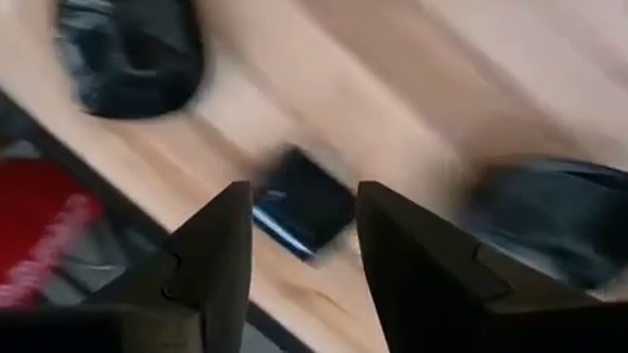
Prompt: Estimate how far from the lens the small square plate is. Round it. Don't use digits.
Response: twenty-eight centimetres

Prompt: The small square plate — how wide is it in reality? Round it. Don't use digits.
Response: six centimetres

